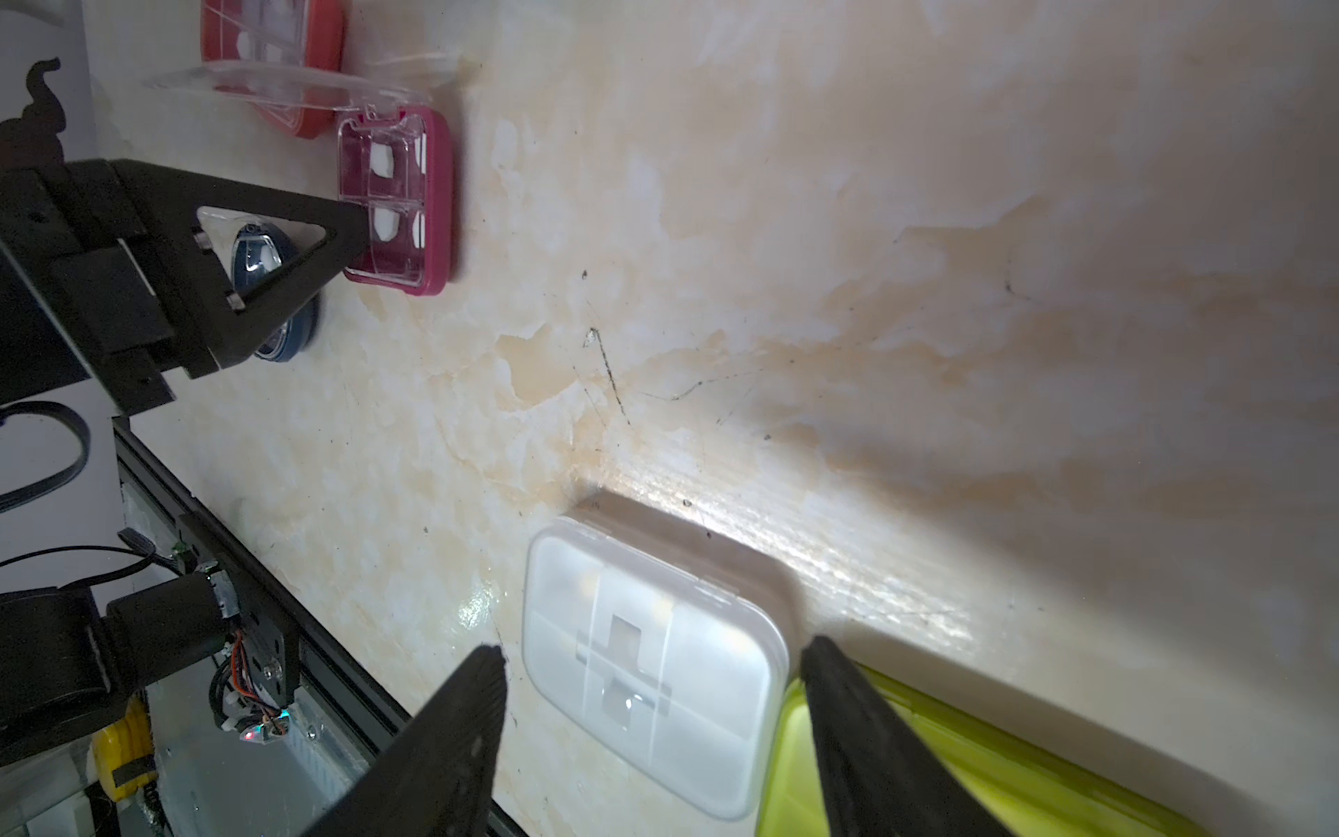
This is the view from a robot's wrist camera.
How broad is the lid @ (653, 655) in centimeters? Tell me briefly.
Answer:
The width of the lid @ (653, 655) is 9.7 cm.
